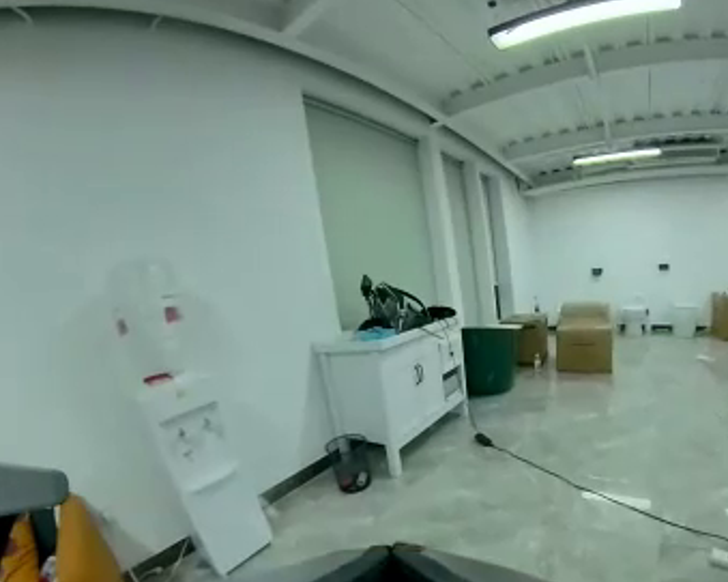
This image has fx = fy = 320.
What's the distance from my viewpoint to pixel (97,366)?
1.13 m
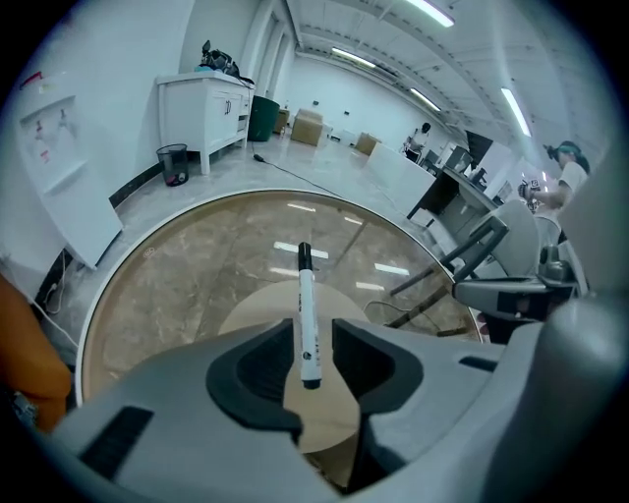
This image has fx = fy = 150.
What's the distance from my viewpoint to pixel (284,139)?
2.42 m
